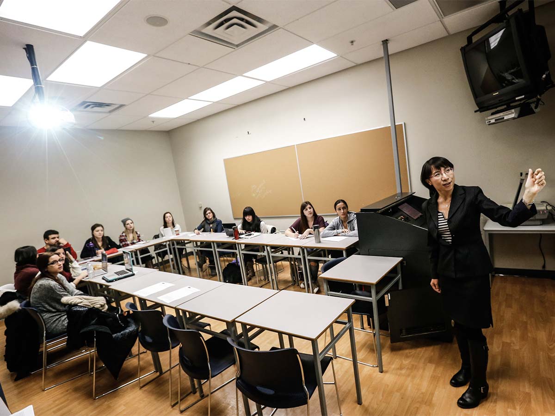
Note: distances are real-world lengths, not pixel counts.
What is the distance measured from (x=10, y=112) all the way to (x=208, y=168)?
3.29 metres

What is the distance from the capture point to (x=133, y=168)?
256 inches

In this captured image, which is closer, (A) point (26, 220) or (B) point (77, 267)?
(B) point (77, 267)

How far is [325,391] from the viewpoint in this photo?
2.24m

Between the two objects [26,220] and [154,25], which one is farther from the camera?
[26,220]

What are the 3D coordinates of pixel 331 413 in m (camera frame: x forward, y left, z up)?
(2.01, -0.36, -1.38)

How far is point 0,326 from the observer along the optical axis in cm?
442

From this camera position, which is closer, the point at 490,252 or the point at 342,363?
the point at 342,363

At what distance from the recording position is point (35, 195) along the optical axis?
16.9 ft

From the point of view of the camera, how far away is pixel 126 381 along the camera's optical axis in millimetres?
2709

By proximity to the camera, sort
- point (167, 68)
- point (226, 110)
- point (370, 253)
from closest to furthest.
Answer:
1. point (370, 253)
2. point (167, 68)
3. point (226, 110)

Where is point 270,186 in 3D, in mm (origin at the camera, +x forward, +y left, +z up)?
(5586, 125, 393)

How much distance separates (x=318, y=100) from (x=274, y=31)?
6.37 ft

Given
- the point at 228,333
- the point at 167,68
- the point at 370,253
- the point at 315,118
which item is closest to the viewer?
the point at 228,333

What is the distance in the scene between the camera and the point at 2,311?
2.80 m

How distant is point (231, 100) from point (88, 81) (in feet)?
7.56

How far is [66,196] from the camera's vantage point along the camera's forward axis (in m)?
5.52

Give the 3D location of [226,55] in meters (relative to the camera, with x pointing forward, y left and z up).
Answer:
(3.32, 0.57, 1.70)

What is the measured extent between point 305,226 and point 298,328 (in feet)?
8.66

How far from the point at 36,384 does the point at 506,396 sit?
3.94 m

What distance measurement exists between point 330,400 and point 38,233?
5501 mm

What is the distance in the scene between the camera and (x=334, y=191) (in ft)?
15.9

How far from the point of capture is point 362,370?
240 cm
